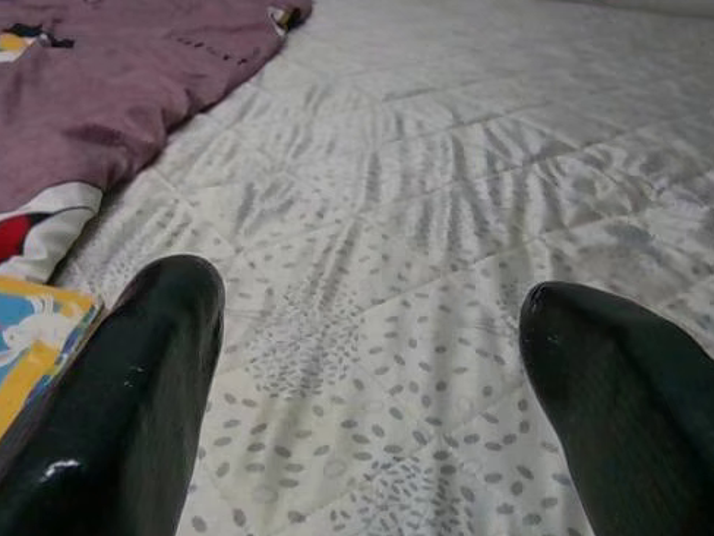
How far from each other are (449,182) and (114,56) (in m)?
0.399

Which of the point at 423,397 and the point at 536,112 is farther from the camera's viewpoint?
the point at 536,112

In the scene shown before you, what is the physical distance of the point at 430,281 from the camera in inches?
15.86

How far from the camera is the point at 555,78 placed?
0.791 m

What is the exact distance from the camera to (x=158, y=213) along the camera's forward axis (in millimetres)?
446

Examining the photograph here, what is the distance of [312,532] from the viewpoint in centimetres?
25.1

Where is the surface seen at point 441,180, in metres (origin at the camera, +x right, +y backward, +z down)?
(0.073, -0.524, -0.076)

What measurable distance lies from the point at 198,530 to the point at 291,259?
0.662ft

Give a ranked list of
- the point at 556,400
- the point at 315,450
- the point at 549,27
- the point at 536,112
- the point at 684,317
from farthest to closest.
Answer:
the point at 549,27 → the point at 536,112 → the point at 684,317 → the point at 315,450 → the point at 556,400

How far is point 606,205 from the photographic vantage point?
516mm

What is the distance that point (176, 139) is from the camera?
21.56 inches

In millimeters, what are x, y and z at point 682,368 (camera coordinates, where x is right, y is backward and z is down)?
(37, -70, 12)

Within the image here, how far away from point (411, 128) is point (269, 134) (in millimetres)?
149

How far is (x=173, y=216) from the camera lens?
1.457 ft

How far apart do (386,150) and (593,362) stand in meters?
0.505

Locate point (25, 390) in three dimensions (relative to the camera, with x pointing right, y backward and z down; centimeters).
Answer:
(-15.3, -26.9, 5.6)

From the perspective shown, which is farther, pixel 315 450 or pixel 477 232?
pixel 477 232

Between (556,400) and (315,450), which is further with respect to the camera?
(315,450)

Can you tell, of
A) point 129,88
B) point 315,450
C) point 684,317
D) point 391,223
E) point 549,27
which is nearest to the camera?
point 315,450

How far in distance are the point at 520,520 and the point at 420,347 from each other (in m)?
0.111

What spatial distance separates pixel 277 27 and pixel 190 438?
2.658 feet

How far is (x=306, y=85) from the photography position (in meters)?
0.696

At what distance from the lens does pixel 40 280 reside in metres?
0.348
